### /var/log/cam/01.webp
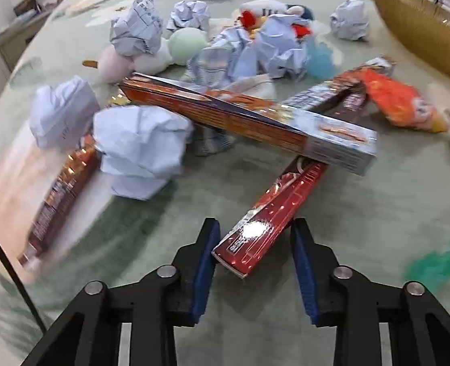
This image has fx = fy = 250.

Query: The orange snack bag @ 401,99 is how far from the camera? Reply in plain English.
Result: About 145 mm.
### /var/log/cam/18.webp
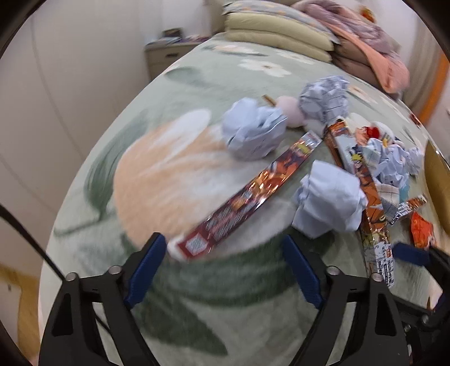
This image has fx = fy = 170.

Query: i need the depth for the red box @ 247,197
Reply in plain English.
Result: It's roughly 118 mm from the lens.
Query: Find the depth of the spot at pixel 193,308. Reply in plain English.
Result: Estimated at 91 mm.
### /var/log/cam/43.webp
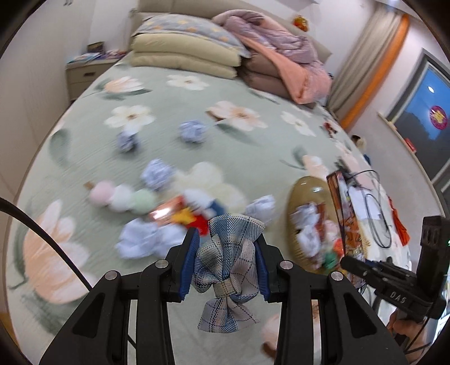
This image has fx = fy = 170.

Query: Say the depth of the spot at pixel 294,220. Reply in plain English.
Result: It's 314 mm away.
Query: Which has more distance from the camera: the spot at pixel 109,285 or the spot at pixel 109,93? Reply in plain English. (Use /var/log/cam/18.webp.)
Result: The spot at pixel 109,93 lies farther out.
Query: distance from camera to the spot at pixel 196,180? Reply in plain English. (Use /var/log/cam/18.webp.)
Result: 145 mm or so.
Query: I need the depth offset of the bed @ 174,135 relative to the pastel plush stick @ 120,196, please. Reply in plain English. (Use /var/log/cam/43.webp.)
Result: The bed @ 174,135 is farther by 167 mm.
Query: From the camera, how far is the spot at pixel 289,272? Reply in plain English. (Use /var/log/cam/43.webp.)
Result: Roughly 71 mm.
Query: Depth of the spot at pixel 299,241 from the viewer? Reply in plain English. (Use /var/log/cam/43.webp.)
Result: I'd estimate 272 mm.
